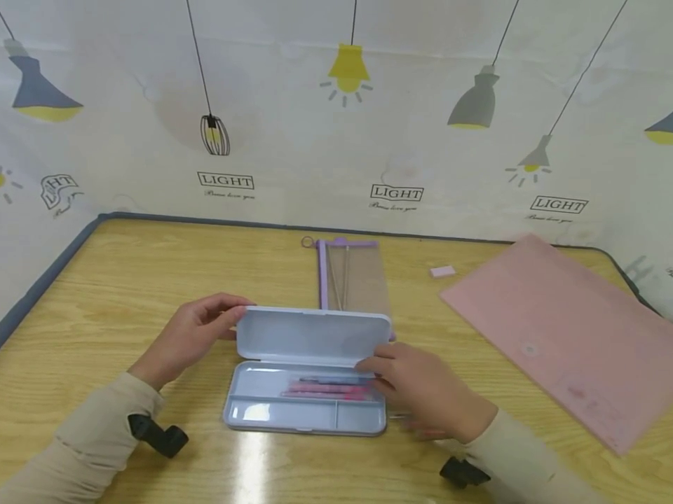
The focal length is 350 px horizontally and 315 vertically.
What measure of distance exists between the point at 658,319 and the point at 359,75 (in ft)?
1.98

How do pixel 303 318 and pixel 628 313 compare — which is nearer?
pixel 303 318

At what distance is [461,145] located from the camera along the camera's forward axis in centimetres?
54.2

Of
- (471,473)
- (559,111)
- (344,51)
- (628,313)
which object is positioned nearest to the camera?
(471,473)

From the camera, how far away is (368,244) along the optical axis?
0.67 metres

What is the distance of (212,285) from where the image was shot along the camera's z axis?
586 millimetres

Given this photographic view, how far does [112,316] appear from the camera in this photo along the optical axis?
20.98 inches

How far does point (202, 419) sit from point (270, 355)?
0.376 feet

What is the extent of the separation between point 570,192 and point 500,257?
0.17m

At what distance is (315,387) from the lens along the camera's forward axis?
0.46 metres

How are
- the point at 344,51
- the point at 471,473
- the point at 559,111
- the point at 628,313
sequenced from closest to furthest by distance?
the point at 471,473 → the point at 344,51 → the point at 559,111 → the point at 628,313

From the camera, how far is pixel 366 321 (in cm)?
45.6

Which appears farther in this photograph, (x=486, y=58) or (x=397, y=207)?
(x=397, y=207)

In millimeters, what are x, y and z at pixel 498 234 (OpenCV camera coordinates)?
(312, -37, 672)

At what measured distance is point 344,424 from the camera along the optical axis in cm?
43.0

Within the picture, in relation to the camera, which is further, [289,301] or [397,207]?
[397,207]

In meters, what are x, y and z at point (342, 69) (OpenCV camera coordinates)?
(0.007, -0.263, 0.455)

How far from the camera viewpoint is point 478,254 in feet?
2.15

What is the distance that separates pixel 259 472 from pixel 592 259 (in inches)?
26.82

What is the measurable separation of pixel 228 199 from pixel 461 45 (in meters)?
0.44

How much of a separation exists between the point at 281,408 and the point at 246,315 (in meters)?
0.14

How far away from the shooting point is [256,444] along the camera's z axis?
419 millimetres

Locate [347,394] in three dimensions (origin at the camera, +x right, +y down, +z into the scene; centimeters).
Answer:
(1.4, 20.6, 45.6)
